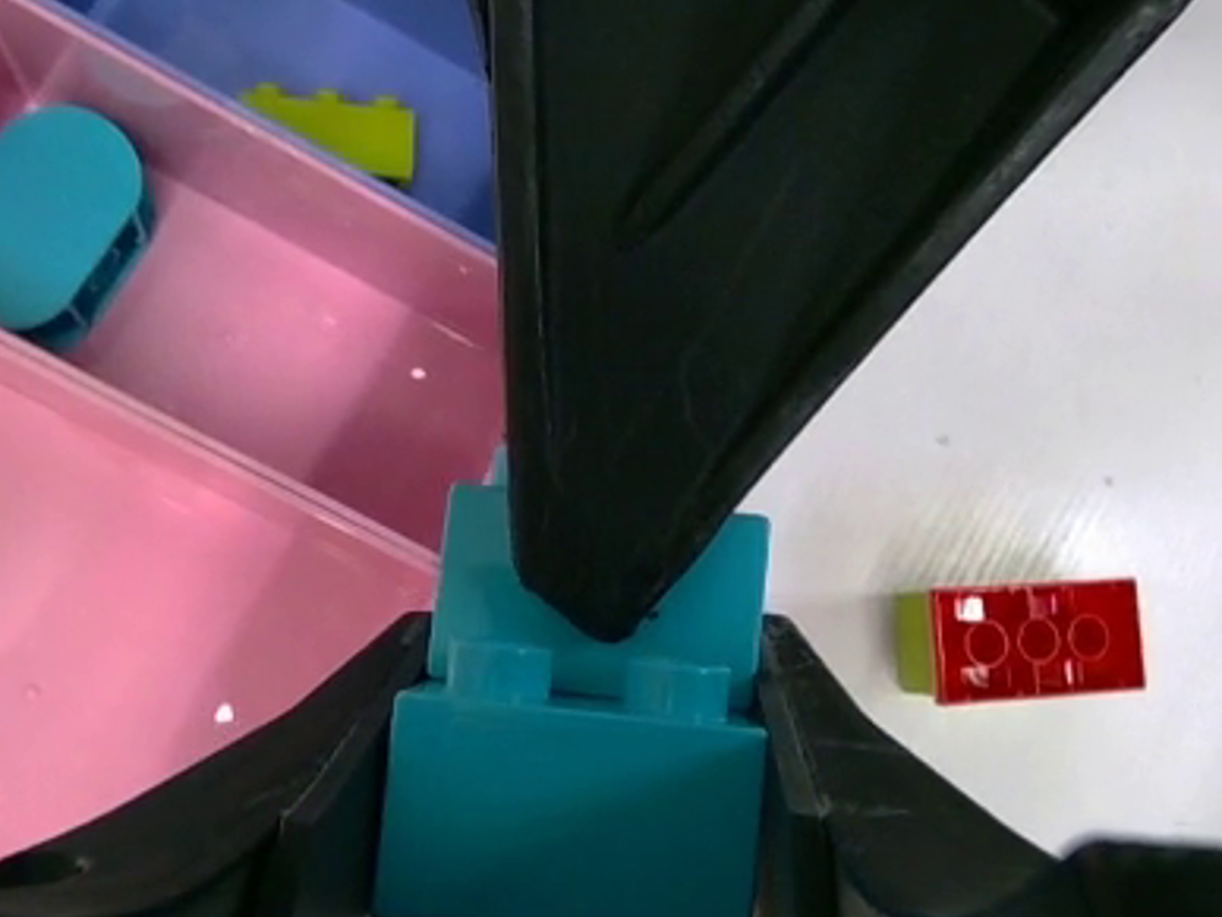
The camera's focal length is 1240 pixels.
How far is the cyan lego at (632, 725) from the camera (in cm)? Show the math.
Actual size ≈ 3.1 cm
Opposite edges: (398, 700), (764, 740)
Size in pixels = √((764 - 398)² + (740 - 700)²) = 368 px
Depth = focal length · actual size / size in pixels = 1240 · 3.1 / 368 = 10.4 cm
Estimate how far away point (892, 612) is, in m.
0.397
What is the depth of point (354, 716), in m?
0.107
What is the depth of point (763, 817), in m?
0.102
